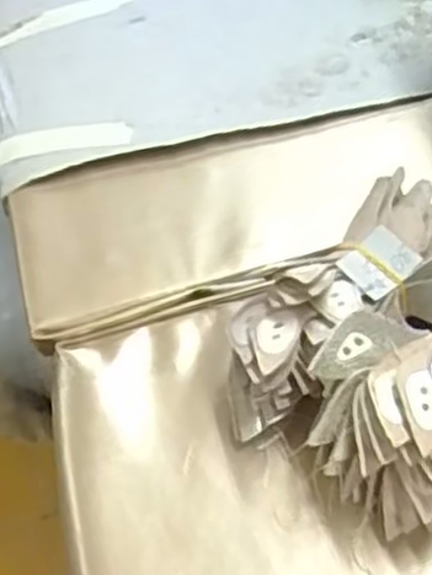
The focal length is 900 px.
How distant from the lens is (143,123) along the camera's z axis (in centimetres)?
53.1

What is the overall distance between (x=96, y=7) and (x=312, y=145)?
0.191m

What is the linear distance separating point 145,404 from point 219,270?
0.080 meters

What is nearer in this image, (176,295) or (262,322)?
(262,322)

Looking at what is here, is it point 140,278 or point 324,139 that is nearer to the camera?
point 140,278

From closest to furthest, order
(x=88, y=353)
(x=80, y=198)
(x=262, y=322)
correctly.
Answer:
(x=262, y=322) < (x=88, y=353) < (x=80, y=198)

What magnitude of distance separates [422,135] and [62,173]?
20.7 cm

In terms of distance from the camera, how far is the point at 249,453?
418 millimetres

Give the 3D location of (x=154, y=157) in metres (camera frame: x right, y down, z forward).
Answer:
(-0.034, -0.074, 0.522)

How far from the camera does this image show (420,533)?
1.233 ft

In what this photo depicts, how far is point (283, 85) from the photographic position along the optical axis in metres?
0.537

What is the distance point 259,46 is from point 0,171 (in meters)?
0.174

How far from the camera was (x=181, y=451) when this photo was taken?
0.424 meters

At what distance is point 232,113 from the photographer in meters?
0.526

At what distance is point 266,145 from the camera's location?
522mm

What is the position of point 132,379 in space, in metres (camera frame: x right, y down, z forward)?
(-0.041, 0.045, 0.451)

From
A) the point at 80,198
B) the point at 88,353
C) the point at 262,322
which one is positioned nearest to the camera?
the point at 262,322

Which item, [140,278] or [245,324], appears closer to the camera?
[245,324]

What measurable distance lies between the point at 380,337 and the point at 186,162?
0.191 meters

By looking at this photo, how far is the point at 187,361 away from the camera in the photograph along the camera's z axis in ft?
1.488

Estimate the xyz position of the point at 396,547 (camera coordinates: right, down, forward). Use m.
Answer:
(0.077, 0.111, 0.378)

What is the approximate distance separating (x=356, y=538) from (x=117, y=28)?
0.369m

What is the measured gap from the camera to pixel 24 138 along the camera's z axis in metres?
0.541
